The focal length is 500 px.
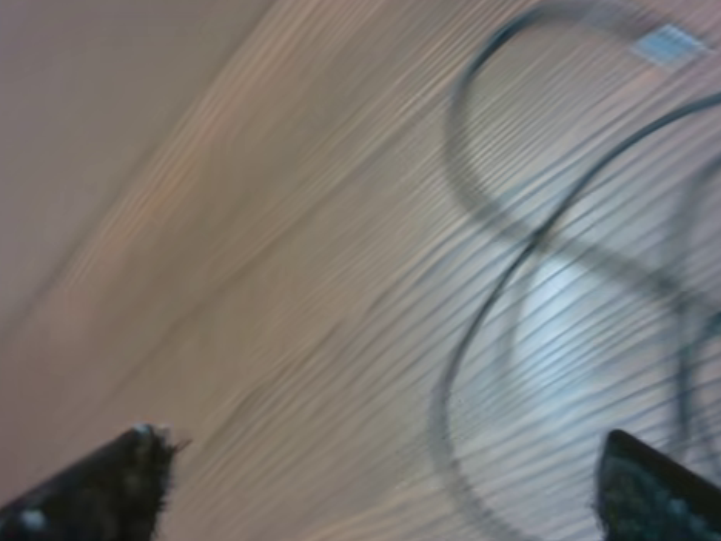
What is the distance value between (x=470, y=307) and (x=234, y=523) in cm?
27.9

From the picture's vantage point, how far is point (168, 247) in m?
0.475

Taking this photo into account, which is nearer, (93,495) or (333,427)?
(93,495)

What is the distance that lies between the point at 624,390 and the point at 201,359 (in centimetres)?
33.9

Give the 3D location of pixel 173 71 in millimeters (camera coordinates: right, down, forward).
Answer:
(-158, -169, 432)

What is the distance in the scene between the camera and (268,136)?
1.357ft

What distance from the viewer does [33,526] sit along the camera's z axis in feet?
0.209

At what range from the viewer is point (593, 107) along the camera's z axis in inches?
11.16

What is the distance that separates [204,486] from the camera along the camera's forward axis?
0.445 meters

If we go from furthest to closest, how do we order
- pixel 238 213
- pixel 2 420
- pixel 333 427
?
pixel 2 420
pixel 238 213
pixel 333 427

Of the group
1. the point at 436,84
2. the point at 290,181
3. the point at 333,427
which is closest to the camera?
the point at 436,84

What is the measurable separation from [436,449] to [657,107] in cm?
24.7

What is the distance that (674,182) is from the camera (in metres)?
0.261

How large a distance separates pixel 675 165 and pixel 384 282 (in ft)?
0.630

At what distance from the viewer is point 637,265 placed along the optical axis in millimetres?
270

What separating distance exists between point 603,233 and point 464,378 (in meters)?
0.124

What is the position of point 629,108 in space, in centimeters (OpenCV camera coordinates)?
(15.3, -9.2, 27.3)

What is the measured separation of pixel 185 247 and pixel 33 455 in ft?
1.123

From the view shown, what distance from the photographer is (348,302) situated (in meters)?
0.369

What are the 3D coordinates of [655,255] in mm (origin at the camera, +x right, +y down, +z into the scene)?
(163, -8, 265)

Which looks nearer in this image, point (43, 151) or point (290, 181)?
point (290, 181)

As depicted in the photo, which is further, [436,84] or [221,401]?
[221,401]

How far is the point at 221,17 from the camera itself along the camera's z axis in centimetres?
41.0
